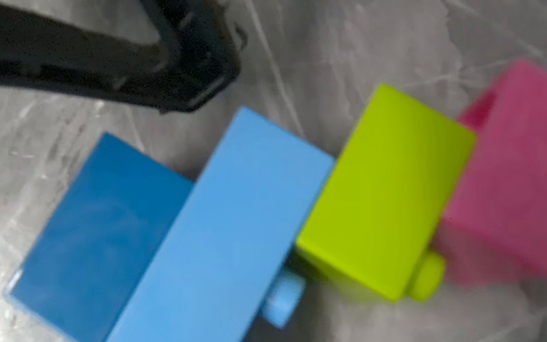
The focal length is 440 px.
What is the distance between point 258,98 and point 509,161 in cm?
5.7

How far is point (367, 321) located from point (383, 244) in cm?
3.4

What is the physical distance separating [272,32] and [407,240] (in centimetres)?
6.5

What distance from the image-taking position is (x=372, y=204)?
7.6 centimetres

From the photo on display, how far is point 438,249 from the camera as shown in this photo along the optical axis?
0.088 meters

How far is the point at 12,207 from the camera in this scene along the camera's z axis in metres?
0.101

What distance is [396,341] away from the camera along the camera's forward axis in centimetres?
10.0

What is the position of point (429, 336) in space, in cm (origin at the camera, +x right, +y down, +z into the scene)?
(3.5, 3.5, 10.1)

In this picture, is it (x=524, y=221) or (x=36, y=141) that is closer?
(x=524, y=221)

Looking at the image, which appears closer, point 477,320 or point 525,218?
point 525,218

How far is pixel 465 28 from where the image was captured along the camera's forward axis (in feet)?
0.399

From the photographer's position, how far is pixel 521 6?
0.408 ft

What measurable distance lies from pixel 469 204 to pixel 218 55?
0.047 m

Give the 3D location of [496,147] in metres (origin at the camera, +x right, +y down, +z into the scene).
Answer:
(0.037, -0.003, 0.079)

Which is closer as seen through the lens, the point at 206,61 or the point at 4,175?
the point at 206,61

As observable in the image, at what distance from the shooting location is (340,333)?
99mm

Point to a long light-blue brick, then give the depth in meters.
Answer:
(189, 315), 0.070 meters

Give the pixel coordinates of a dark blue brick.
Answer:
(106, 239)

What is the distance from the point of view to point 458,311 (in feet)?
0.337
